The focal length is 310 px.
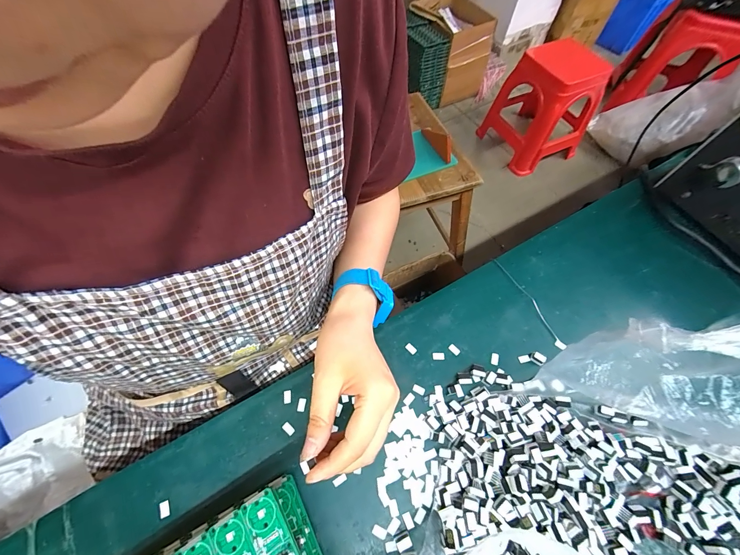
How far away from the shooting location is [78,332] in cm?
20.0

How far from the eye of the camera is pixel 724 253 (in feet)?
1.253

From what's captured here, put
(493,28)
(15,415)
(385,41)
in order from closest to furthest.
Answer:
1. (385,41)
2. (15,415)
3. (493,28)

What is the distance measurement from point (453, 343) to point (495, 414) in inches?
3.03

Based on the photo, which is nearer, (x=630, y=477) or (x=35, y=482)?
(x=630, y=477)

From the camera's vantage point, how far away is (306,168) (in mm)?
216

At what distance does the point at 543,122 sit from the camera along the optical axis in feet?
3.892

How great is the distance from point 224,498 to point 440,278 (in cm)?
83.0

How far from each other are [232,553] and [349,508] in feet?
0.331

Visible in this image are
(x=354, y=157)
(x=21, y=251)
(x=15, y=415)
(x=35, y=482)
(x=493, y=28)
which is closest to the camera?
(x=21, y=251)

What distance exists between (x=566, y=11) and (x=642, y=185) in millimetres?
1681

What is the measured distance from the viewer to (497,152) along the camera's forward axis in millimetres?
1433

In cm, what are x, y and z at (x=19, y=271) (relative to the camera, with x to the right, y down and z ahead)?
(-18.4, -0.3, 16.6)

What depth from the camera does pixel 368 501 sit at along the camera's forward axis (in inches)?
10.62

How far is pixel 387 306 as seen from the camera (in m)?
0.301

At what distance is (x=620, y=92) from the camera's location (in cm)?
138.7

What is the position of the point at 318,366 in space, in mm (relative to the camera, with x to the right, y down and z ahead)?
(-39, 68, 238)

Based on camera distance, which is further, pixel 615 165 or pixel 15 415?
pixel 615 165

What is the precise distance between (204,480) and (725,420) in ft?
1.340

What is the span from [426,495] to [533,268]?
0.888 feet

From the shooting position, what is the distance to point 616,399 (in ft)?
0.869

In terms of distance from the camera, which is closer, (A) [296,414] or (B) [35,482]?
(A) [296,414]

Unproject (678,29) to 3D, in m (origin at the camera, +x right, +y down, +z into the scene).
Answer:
(1.123, -0.901, 1.146)
